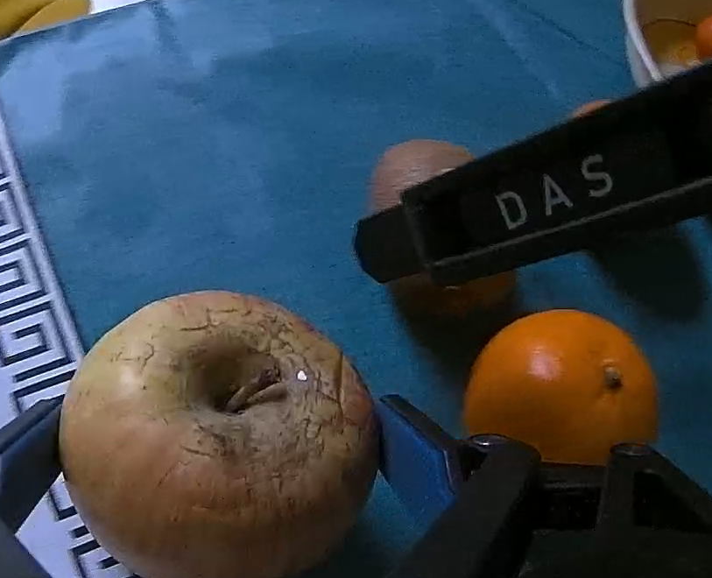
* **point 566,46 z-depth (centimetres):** 32.3
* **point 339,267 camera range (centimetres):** 22.8
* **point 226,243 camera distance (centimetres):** 22.1
